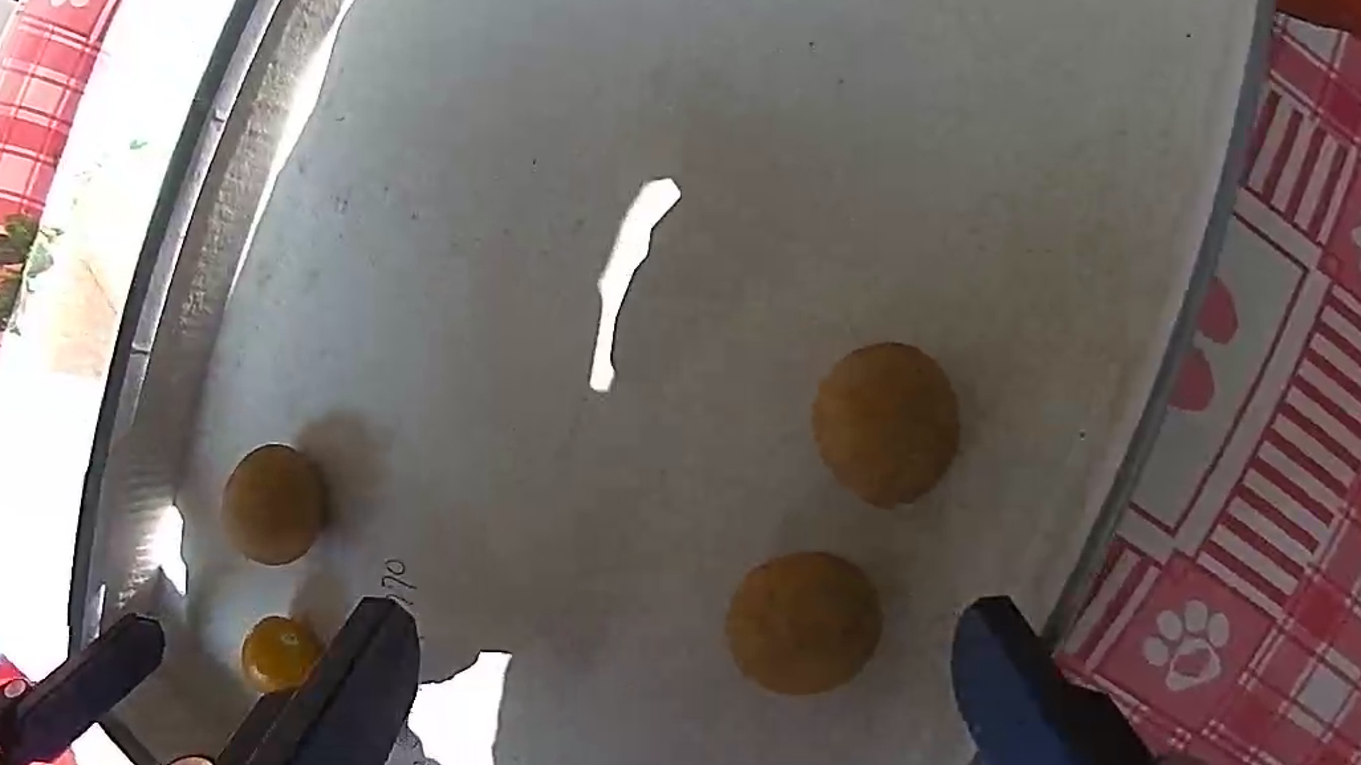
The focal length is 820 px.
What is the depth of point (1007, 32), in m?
0.143
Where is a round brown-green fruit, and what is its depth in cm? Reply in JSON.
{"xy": [803, 625], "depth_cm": 13.5}
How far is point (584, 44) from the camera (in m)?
0.168
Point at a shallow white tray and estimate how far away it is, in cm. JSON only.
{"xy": [927, 13], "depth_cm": 14.8}
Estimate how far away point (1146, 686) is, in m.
0.138
